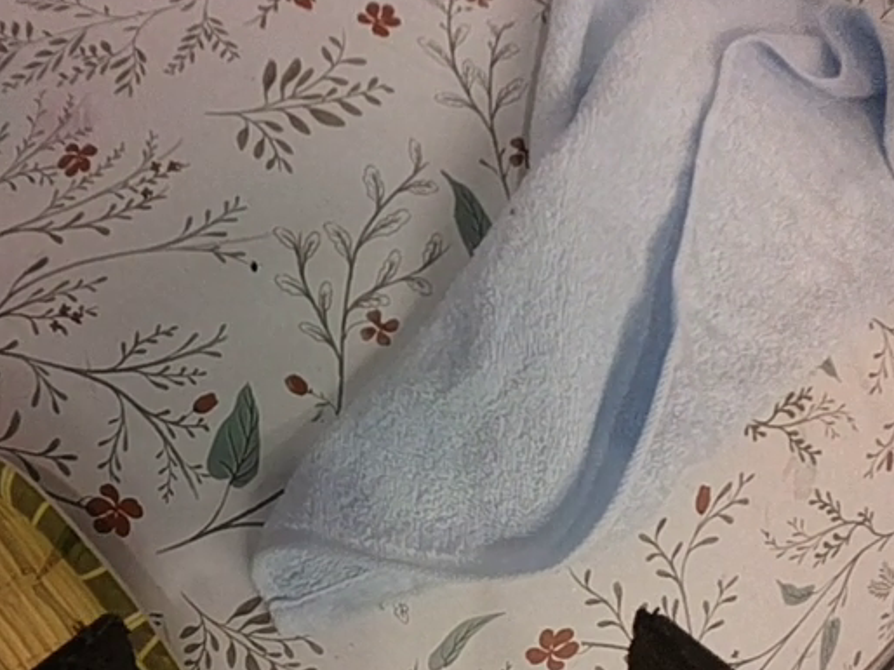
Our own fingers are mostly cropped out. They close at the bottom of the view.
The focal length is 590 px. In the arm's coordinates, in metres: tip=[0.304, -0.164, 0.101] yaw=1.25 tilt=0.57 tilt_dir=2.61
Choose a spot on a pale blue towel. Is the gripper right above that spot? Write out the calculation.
Pale blue towel: pixel (727, 197)
Going straight down, the gripper lands at: (347, 549)
Offset right in the picture: about 0.163 m
Offset up in the picture: about 0.132 m
Picture right, in the arm's axes = (cos(yaw), sin(yaw)) = (cos(1.25), sin(1.25)) = (0.315, 0.949)
Picture up, in the arm's axes = (-sin(yaw), cos(yaw)) = (-0.949, 0.315)
Move = offset right * picture right + offset up * picture up = 0.163 * (0.315, 0.949) + 0.132 * (-0.949, 0.315) = (-0.074, 0.196) m
New position = tip + move = (0.304, -0.164) + (-0.074, 0.196) = (0.230, 0.032) m
Distance to move = sqrt((-0.074)^2 + 0.196^2) = 0.210 m
Lined up (within 0.02 m)? 0.210 >= 0.02, so no
